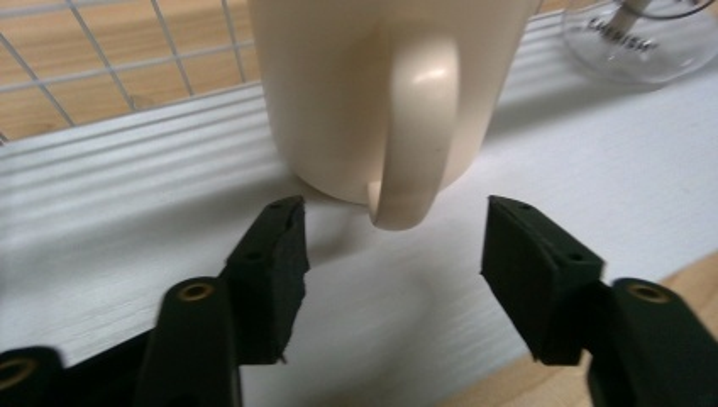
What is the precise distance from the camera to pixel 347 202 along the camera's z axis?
0.14m

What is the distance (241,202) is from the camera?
0.14 metres

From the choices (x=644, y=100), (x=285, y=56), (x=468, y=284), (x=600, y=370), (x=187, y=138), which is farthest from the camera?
(x=644, y=100)

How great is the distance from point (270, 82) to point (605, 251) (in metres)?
0.13

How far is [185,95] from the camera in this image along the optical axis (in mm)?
190

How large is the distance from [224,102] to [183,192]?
50 mm

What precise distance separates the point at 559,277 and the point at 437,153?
0.103ft

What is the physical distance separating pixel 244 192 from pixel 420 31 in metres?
0.10

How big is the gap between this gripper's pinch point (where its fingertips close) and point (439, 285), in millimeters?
28

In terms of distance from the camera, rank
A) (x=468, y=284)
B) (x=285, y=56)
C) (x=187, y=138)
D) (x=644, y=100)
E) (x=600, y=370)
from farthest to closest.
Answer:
(x=644, y=100)
(x=187, y=138)
(x=468, y=284)
(x=285, y=56)
(x=600, y=370)

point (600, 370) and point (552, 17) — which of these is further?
point (552, 17)

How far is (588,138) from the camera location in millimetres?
163

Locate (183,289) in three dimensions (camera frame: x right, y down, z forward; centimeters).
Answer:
(-3.2, 1.5, 6.6)

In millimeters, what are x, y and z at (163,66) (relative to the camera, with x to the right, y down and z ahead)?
(-107, -75, 200)

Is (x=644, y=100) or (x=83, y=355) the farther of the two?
(x=644, y=100)

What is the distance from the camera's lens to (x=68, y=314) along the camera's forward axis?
0.11 metres

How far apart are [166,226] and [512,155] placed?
13.9 cm

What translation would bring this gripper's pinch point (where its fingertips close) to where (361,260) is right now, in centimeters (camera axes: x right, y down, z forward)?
(-0.9, 1.2, 1.3)

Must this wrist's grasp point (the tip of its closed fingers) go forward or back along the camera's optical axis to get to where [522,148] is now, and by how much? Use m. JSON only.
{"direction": "forward", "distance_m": 0.045}

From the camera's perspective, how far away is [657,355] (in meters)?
0.05

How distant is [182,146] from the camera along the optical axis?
5.94 inches

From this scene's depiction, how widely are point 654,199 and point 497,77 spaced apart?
3.85 inches

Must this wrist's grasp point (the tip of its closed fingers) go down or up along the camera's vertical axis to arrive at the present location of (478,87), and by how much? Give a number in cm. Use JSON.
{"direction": "up", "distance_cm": 3.9}

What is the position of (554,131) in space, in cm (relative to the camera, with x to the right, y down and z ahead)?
(8.8, -3.3, 16.5)

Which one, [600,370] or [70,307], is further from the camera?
[70,307]

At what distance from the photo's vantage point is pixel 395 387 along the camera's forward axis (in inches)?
4.16

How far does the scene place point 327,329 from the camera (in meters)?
0.11
